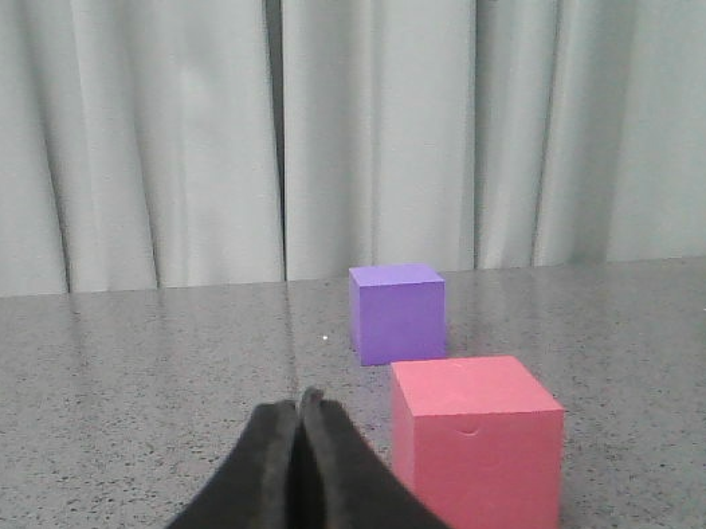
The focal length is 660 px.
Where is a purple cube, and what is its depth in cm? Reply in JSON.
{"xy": [395, 298], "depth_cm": 46.3}
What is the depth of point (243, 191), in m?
0.704
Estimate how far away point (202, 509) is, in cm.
7.7
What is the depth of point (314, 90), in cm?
68.1
